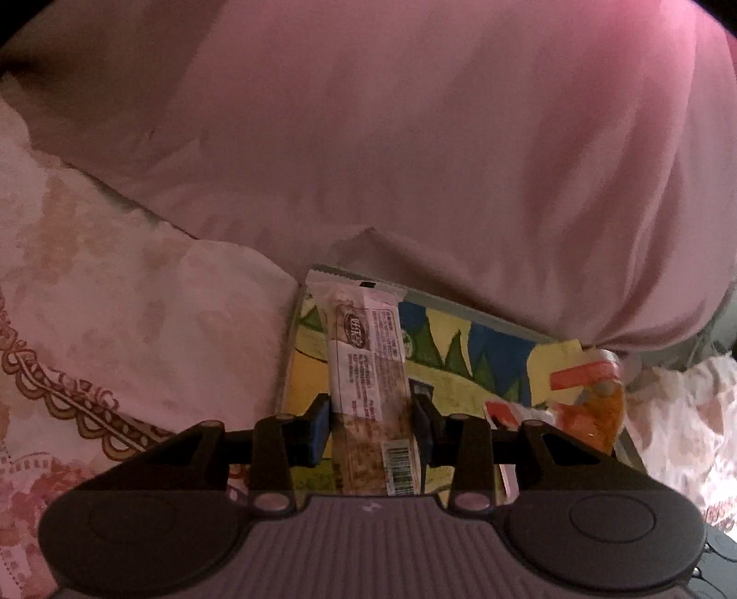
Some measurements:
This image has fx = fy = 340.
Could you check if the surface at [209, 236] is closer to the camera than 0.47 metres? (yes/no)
Yes.
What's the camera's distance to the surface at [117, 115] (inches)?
It's about 14 inches away.
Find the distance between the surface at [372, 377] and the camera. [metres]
About 0.16 metres.
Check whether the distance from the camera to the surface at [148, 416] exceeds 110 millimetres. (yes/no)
Yes.
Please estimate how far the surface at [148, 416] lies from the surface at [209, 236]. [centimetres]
Approximately 20 centimetres.
